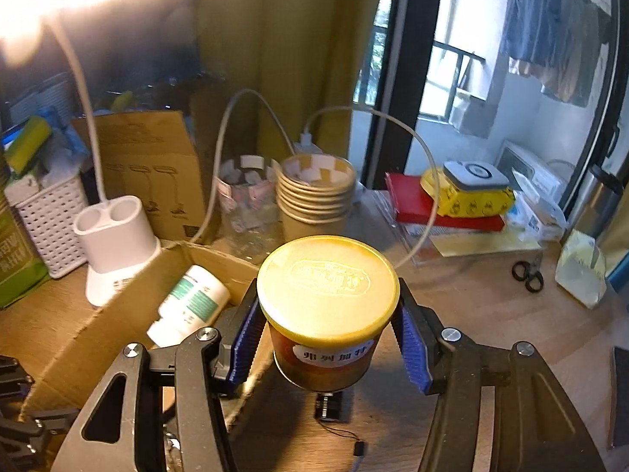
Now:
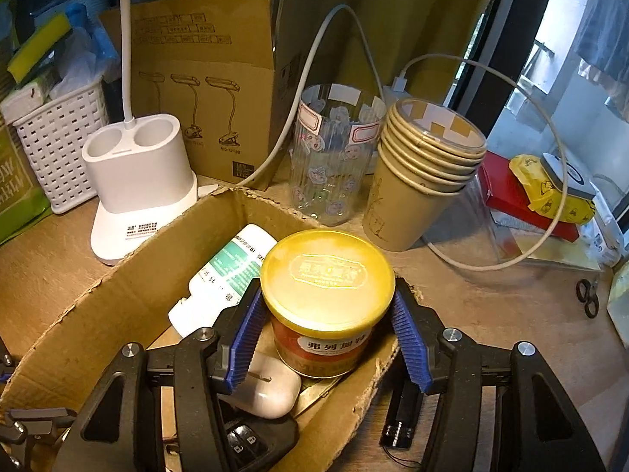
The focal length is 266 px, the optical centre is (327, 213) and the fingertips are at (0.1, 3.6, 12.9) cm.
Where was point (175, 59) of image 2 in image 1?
[130, 154]
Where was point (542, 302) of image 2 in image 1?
[469, 291]
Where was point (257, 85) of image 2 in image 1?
[188, 168]
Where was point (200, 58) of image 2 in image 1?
[147, 152]
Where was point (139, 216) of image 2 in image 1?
[121, 273]
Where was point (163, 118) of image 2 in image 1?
[129, 199]
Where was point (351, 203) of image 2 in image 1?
[276, 243]
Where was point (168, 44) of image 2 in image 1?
[123, 144]
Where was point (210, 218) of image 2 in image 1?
[167, 264]
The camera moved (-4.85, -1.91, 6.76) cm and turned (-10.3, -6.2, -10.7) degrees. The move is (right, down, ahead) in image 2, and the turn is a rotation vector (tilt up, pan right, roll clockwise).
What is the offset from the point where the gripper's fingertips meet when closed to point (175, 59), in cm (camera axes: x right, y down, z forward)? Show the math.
In image 1: (130, 154)
Lens distortion: too large to triangulate
Depth ≈ 15.3 cm
Right of the camera ≈ -11.6 cm
Down from the camera ≈ -11.7 cm
Offset = (right, down, depth) - fingertips = (-11.6, -11.7, 15.3) - (0.1, 3.6, 12.9) = (-11.7, -15.3, 2.4) cm
If I closed now, would that point be between the fingertips? no
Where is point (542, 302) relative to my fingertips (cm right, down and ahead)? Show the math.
In image 1: (469, 291)
Lens distortion: too large to triangulate
Depth ≈ 20.3 cm
Right of the camera ≈ 23.2 cm
Down from the camera ≈ 9.7 cm
Offset = (right, down, depth) - fingertips = (23.2, 9.7, 20.3) - (0.1, 3.6, 12.9) = (23.1, 6.1, 7.4) cm
If I closed now, would that point be between the fingertips? no
